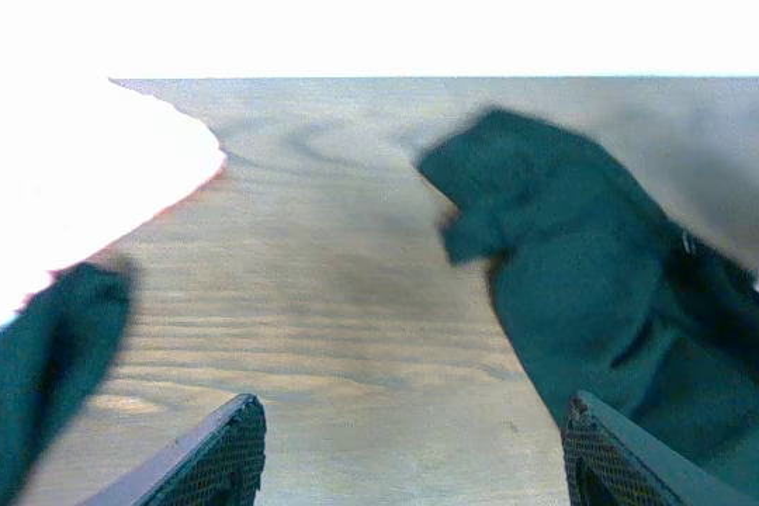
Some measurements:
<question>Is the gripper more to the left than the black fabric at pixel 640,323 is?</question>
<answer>Yes</answer>
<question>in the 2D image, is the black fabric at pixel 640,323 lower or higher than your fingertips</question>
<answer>Higher</answer>
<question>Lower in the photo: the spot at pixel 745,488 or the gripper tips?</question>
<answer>The spot at pixel 745,488</answer>
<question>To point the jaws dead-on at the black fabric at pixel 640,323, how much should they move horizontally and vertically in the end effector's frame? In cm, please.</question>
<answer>19.3 to the right and 14.2 down</answer>
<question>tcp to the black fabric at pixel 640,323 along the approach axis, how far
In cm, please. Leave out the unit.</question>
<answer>23.7</answer>
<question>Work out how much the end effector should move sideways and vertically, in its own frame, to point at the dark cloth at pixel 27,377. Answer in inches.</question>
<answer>9.1 to the left and 4.7 down</answer>
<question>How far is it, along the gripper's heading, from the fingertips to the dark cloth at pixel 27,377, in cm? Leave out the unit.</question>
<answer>14.4</answer>
